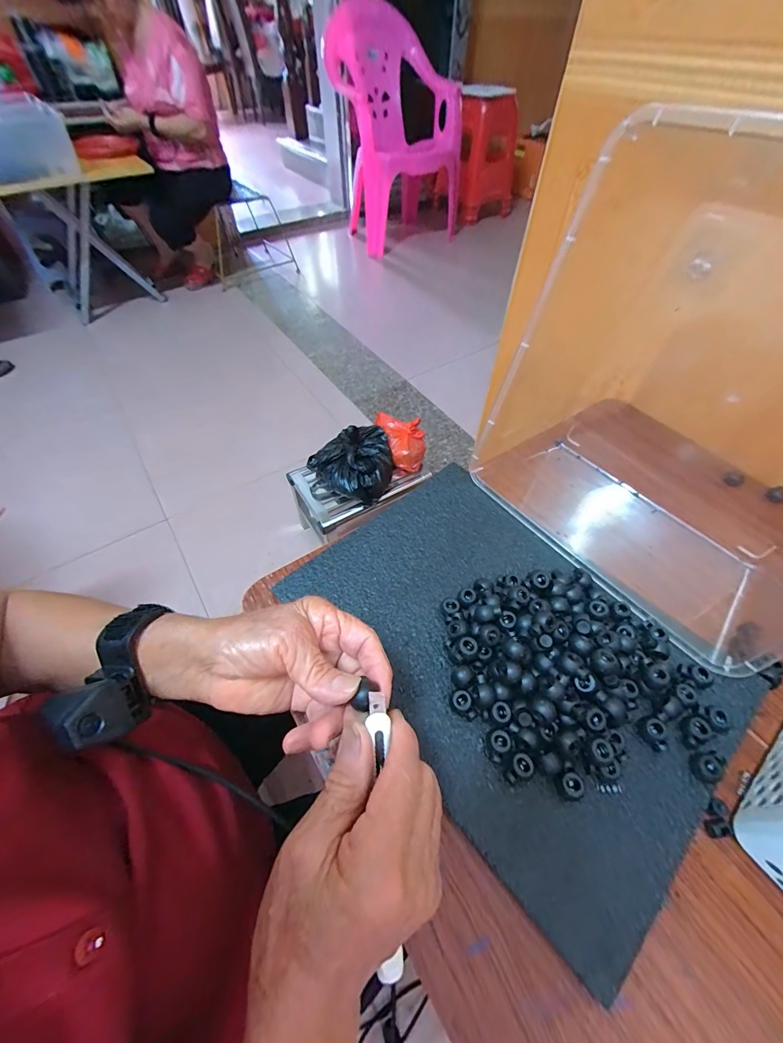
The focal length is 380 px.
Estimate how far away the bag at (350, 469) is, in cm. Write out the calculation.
Edges: (319, 483), (383, 430)
True size ≈ 18.9 cm
Apparent size = √((383 - 319)² + (483 - 430)²) = 83 px
Distance from the camera = focal length · true size / apparent size = 380 · 18.9 / 83 = 86.5 cm
